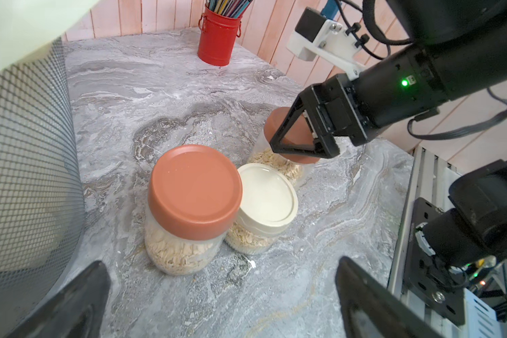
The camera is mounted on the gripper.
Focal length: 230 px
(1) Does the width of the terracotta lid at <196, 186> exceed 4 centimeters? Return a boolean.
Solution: true
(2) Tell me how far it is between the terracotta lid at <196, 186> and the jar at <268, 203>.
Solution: 9.3 centimeters
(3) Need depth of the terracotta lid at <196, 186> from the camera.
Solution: 19.0 centimeters
